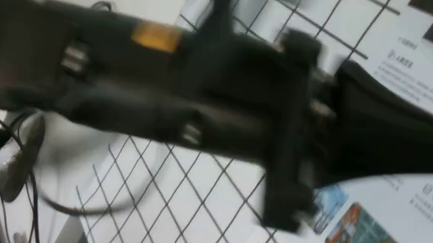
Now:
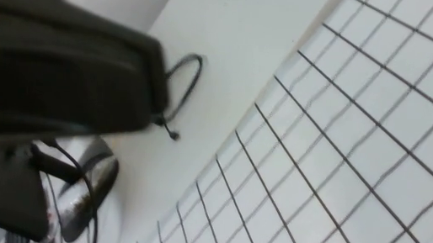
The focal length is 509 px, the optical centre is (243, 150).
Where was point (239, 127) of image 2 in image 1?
hidden
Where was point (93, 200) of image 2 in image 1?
[25, 158]
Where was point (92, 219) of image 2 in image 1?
[29, 177]
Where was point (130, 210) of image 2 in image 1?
[64, 161]
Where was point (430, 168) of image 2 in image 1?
hidden
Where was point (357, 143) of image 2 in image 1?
hidden
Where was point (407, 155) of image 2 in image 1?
hidden
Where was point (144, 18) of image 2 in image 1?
out of view
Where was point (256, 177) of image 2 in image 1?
hidden
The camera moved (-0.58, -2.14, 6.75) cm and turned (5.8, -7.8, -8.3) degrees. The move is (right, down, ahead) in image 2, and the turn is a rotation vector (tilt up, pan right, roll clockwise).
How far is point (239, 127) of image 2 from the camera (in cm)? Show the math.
Same point in image 1: hidden, so can't triangulate
Estimated depth ≈ 61.5 cm
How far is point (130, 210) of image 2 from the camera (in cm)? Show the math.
Same point in image 1: (64, 161)
Lens distortion: small
Corrected for the turn = (64, 161) rotated by (-5.8, 7.8, 8.3) degrees = (135, 191)
Parallax in y = 191 − 210 = -19 px
Pixels from centre = 191 − 150 = 41 px
Depth = (focal length × move down − pixels from centre × move ahead) / parallax = (509 × (-2.14) − 41 × 6.75) / (-19) = (-1089.26 − 276.75) / (-19) = -1366.01 / (-19) = 71.9 cm
